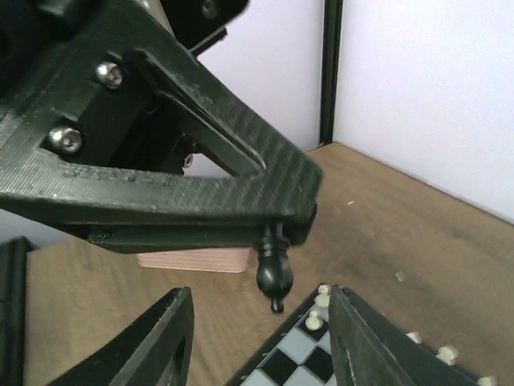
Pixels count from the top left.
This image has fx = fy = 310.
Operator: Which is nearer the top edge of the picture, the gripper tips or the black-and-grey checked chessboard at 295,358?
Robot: The gripper tips are nearer the top of the picture than the black-and-grey checked chessboard at 295,358.
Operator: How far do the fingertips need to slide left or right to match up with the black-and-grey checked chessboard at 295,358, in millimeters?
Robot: 39 millimeters right, more or less.
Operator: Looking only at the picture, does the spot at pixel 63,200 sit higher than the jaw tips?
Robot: Yes.
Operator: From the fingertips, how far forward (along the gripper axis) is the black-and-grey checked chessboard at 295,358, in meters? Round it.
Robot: 0.16 meters forward.
